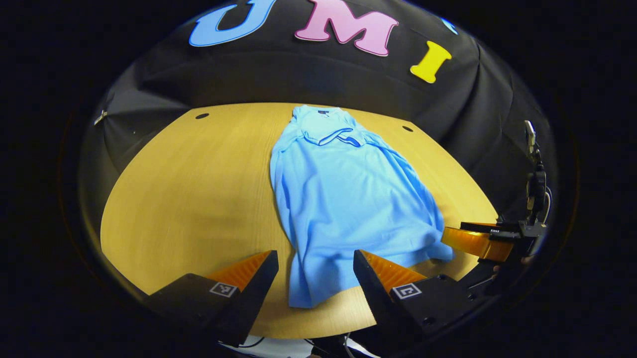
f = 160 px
Depth of the tabletop at (x=198, y=189) from the viewer?
~21.4 centimetres
Need depth of the spot at (x=418, y=178) from the camera.
~31.2 centimetres
Camera-wise, the spot at (x=280, y=144) or the spot at (x=379, y=235), which is closer?
the spot at (x=379, y=235)
Distance from the tabletop at (x=198, y=189) to the spot at (x=411, y=91)?
~86.2 centimetres
Which has the larger depth value, the spot at (x=411, y=91) or the spot at (x=234, y=249)?
the spot at (x=411, y=91)
Camera distance of the spot at (x=219, y=284)?
~6.1 centimetres
How far does the spot at (x=203, y=143) lie from the point of view of this shot?
~30.9 centimetres
